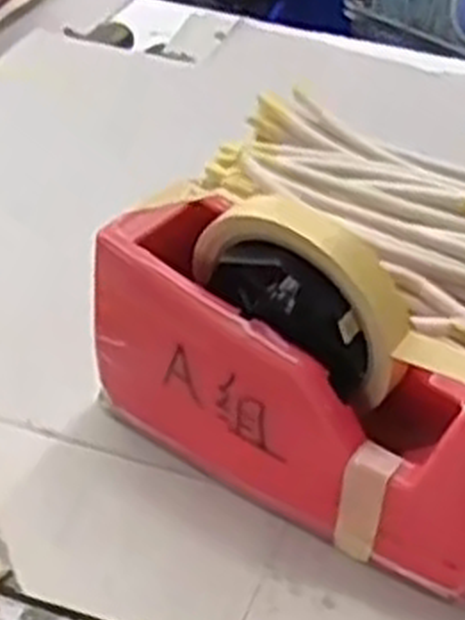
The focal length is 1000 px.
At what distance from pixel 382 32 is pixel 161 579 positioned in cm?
138.0

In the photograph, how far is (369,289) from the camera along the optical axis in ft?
1.230

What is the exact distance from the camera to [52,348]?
0.519 metres

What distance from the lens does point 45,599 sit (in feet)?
1.309

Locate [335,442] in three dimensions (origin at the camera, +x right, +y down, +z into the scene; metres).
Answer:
(0.040, 0.052, 0.389)

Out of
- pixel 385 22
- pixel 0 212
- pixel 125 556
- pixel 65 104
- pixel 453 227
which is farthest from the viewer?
pixel 385 22

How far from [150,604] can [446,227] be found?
0.852 feet

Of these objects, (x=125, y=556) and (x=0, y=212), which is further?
(x=0, y=212)

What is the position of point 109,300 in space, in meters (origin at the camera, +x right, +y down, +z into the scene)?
(-0.051, -0.003, 0.436)

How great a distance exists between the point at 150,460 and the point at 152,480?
11 mm

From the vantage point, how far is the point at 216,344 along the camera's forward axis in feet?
1.319

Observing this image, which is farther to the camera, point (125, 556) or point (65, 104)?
point (65, 104)

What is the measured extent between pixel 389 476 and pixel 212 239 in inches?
4.66

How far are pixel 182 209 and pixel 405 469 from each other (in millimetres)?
148

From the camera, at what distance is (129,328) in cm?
43.3

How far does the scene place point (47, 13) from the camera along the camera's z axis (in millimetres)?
939

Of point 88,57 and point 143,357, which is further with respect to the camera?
point 88,57

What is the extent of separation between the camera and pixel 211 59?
2.520ft

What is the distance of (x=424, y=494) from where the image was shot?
36.7 cm

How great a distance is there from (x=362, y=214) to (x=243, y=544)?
20.9cm

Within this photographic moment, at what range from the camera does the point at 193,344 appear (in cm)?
41.1

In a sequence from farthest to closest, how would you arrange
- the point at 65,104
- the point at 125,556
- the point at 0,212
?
1. the point at 65,104
2. the point at 0,212
3. the point at 125,556

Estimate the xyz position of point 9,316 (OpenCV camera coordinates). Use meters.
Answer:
(-0.114, 0.005, 0.540)
